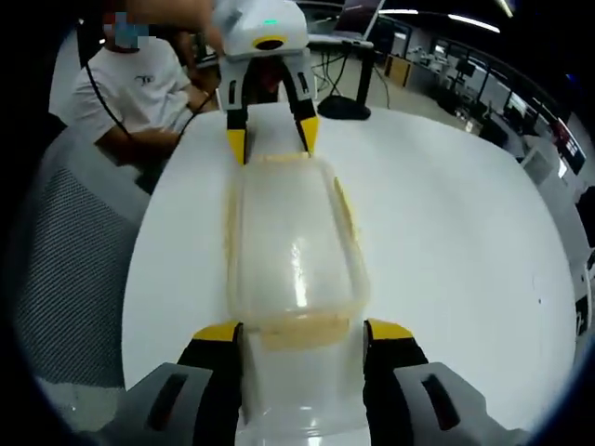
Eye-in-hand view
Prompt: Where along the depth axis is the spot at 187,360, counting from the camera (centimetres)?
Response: The distance between the lens and the spot at 187,360 is 6.2 centimeters.

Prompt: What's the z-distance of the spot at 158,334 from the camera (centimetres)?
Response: The spot at 158,334 is at a depth of 12.0 centimeters.

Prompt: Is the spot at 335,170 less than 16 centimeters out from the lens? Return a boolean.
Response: False

